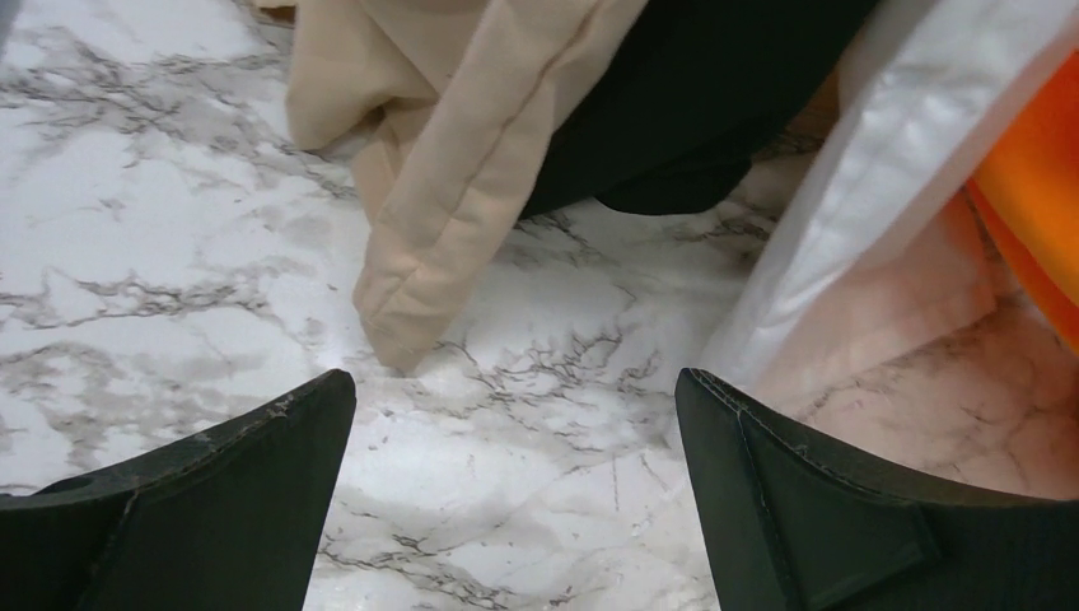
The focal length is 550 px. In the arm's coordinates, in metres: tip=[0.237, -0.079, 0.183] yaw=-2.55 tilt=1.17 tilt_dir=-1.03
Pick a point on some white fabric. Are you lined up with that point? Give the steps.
White fabric: pixel (867, 280)
Where the gripper would land, going straight down: (492, 434)
Offset right in the picture ≈ 0.249 m
Offset up in the picture ≈ 0.101 m
Picture right, in the arm's axes = (cos(yaw), sin(yaw)) = (cos(-2.55), sin(-2.55)) = (-0.830, -0.558)
Picture up, in the arm's axes = (-sin(yaw), cos(yaw)) = (0.558, -0.830)
Move = offset right × picture right + offset up × picture up = 0.249 × (-0.830, -0.558) + 0.101 × (0.558, -0.830) = (-0.150, -0.223) m
Goal = tip + move = (0.237, -0.079) + (-0.150, -0.223) = (0.087, -0.302) m
Length of the move = √((-0.150)² + (-0.223)²) = 0.269 m
Lined up (within 0.02 m)? 0.269 ≥ 0.02, so no
